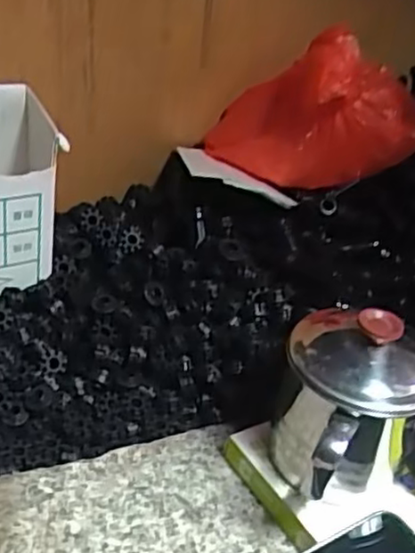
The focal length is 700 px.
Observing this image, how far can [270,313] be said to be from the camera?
1.587ft

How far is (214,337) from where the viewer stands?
473 mm

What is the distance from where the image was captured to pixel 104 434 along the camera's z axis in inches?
17.08

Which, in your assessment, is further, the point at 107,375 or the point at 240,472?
the point at 107,375

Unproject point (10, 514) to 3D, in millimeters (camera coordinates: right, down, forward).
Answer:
(-107, 129, 370)

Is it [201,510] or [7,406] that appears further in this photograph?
[7,406]

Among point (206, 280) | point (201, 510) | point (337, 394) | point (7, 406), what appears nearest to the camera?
point (337, 394)

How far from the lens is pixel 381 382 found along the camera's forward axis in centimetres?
35.3

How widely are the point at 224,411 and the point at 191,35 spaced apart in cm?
27.4

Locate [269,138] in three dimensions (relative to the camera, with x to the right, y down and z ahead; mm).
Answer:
(46, -102, 535)

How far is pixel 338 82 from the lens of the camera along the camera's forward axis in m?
0.462

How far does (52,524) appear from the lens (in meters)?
0.369

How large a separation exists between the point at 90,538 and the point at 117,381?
0.120 metres

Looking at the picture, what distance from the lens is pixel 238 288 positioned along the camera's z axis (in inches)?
19.58

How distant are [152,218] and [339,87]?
178 millimetres

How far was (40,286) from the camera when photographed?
1.597 ft

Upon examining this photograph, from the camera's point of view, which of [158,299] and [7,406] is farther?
[158,299]

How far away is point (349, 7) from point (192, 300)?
25.0 centimetres

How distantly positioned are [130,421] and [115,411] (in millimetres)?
12

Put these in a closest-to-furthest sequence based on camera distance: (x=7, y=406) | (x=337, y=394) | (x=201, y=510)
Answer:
(x=337, y=394) → (x=201, y=510) → (x=7, y=406)

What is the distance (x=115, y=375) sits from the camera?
46.5cm

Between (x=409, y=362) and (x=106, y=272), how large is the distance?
9.74 inches

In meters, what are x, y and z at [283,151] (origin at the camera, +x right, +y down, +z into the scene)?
(0.056, -0.092, 0.533)
